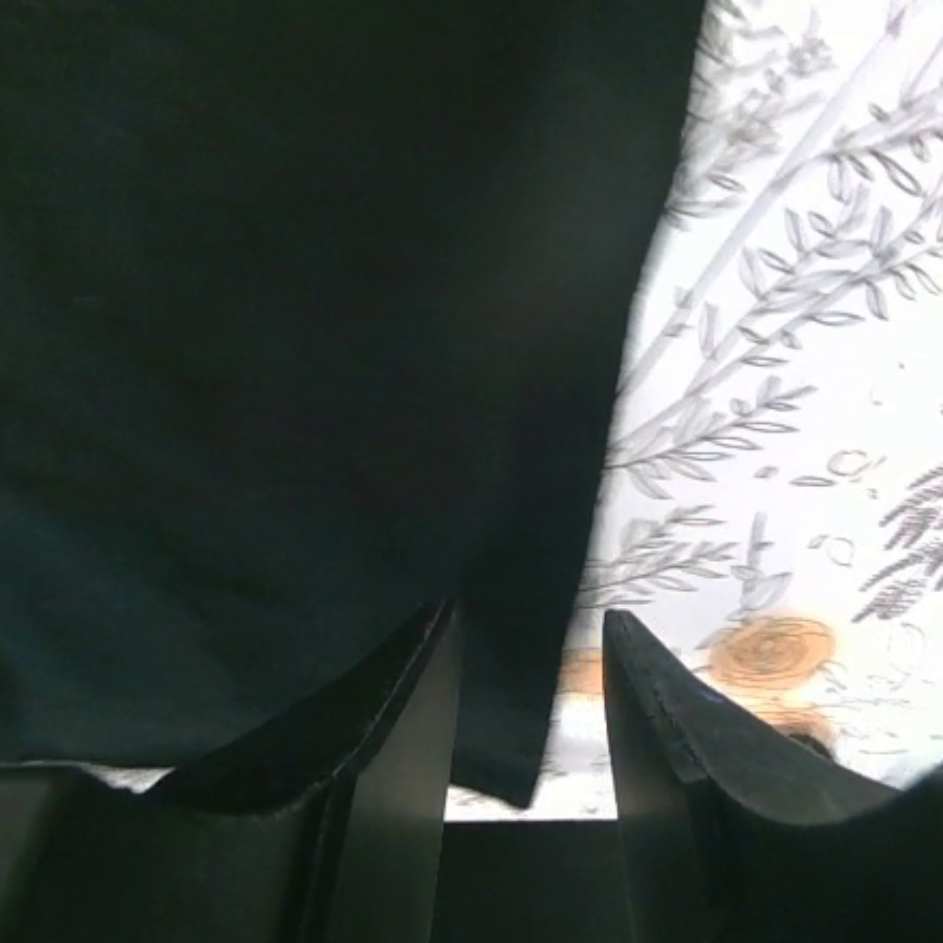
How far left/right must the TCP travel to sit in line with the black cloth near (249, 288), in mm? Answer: 37 mm left
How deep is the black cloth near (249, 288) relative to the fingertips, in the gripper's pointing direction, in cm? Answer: 1.4 cm
